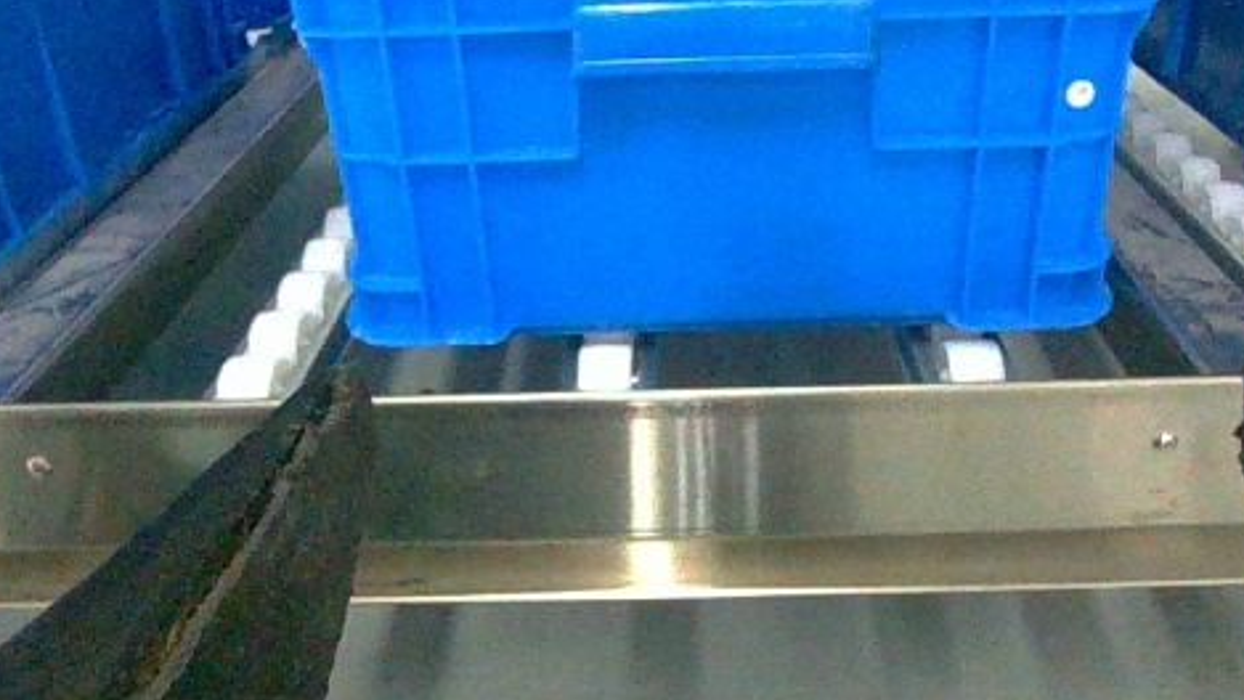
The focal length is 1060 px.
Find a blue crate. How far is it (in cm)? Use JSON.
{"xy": [762, 64], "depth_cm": 35.5}
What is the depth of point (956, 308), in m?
0.420
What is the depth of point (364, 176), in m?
0.395
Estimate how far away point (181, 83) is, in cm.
70.5
